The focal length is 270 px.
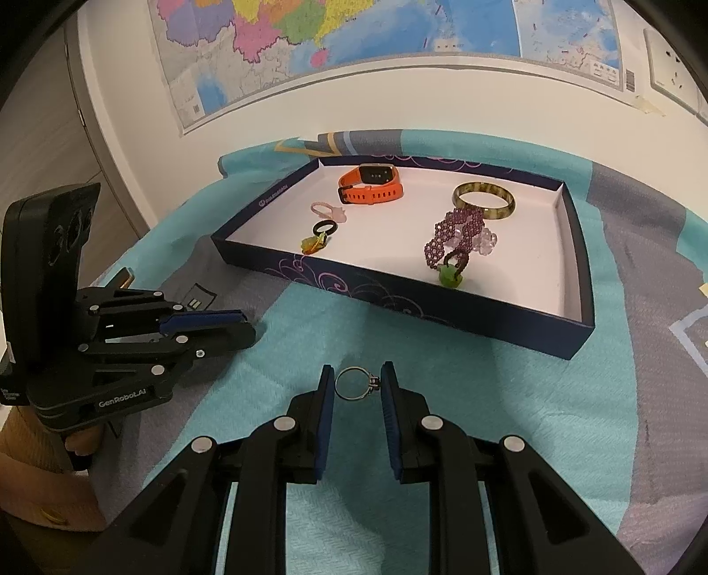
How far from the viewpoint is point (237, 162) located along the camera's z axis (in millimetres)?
477

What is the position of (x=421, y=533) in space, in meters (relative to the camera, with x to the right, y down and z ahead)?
(0.028, 0.096, 0.082)

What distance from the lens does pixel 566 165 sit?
0.21 meters

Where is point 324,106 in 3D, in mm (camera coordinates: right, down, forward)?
(-49, -311, 338)

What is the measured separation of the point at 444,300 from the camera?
0.14m

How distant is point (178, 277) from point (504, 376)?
12.03 inches

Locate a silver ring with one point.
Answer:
(355, 384)

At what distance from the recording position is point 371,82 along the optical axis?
279 millimetres

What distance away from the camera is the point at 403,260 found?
193 millimetres

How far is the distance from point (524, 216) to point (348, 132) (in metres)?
0.28

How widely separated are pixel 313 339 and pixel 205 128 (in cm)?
64.8

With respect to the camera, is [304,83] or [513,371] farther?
[304,83]

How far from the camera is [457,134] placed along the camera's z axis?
27.5 cm

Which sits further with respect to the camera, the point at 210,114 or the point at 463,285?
the point at 210,114

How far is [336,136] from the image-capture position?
0.35 m

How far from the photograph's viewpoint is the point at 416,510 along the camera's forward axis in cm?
9.0

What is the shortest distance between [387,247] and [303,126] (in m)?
0.33

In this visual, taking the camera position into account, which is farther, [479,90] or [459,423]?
[479,90]
